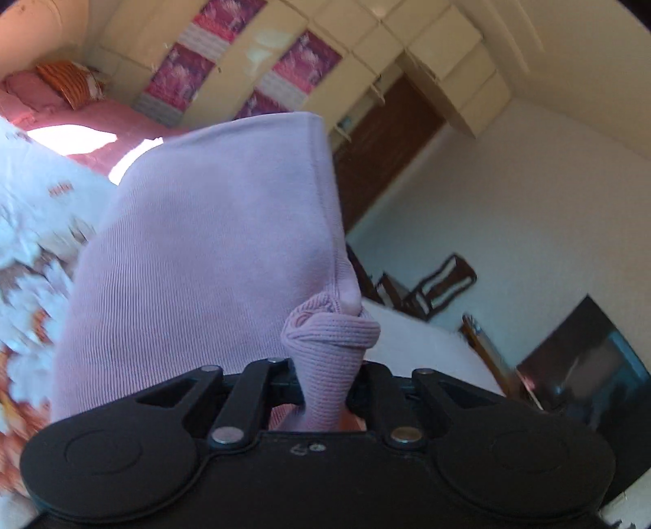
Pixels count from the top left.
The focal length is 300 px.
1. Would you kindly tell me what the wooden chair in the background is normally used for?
It is normally used for sitting on.
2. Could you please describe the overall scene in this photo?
This is a tilted view of a room, with a black gripper in the foreground holding a piece of folded, ribbed lilac fabric. A floral-patterned cloth lies on the left, and pink bedding with cushions can be seen behind it. Cream cabinets with pink and purple panels, a wooden chair and a dark screen are in the background.
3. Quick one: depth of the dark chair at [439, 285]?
around 2.49m
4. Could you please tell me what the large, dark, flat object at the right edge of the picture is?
A television screen
